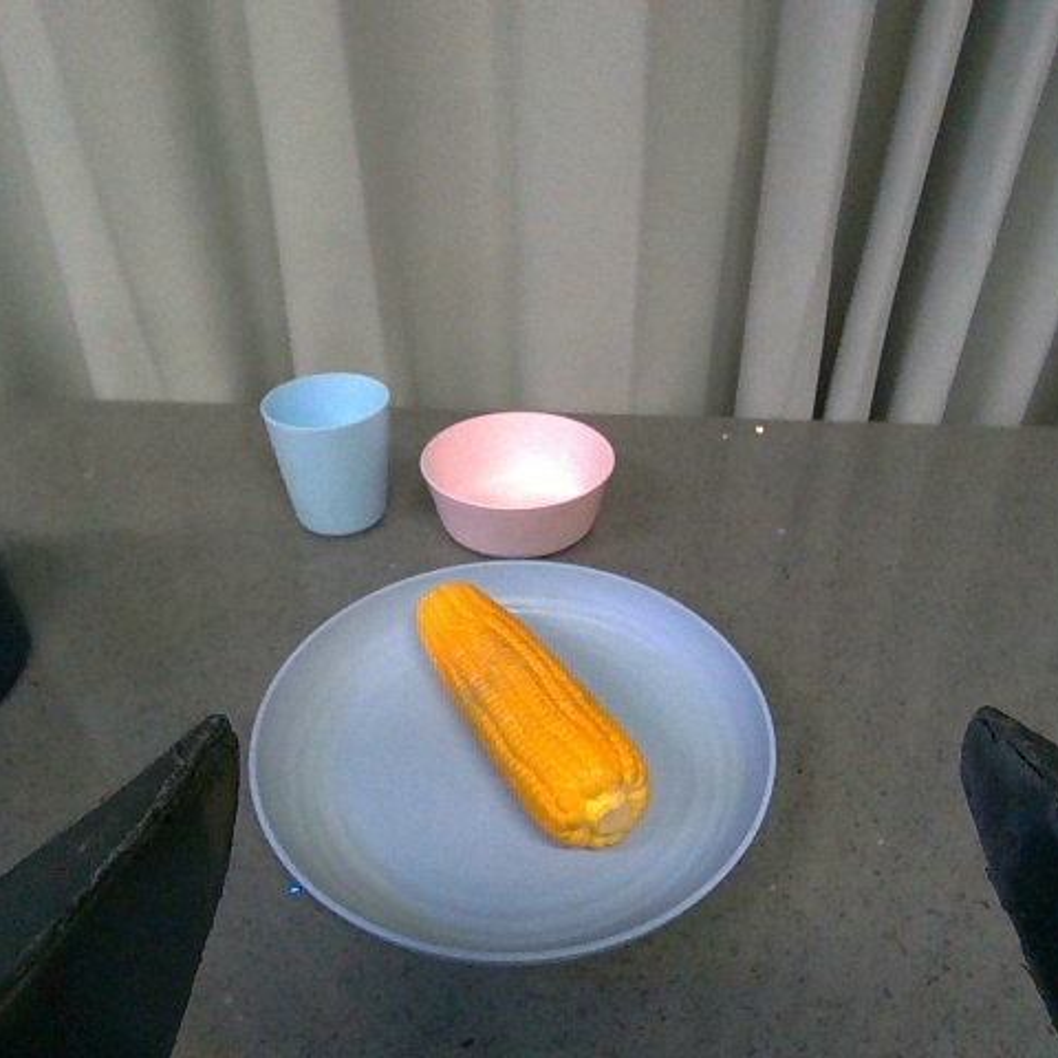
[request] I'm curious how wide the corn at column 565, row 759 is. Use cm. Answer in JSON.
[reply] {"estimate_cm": 4.7}
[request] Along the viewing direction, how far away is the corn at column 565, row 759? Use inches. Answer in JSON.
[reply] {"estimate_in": 13.4}
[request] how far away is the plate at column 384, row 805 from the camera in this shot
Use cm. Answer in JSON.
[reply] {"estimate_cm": 37.6}
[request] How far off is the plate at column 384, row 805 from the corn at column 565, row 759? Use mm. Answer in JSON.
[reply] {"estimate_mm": 89}
